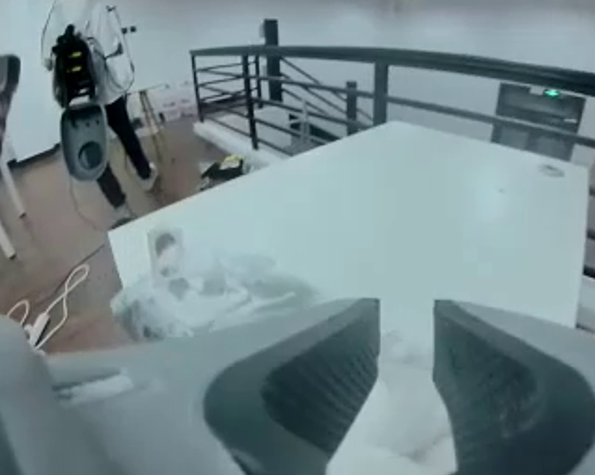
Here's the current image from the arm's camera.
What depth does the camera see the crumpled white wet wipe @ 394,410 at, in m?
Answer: ~0.219 m
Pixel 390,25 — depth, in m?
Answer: ~5.497 m
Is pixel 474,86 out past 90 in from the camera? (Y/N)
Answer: Y
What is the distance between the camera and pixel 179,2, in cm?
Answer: ~341.9 cm
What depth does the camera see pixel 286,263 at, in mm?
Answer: ~377 mm
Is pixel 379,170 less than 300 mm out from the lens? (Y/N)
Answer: N
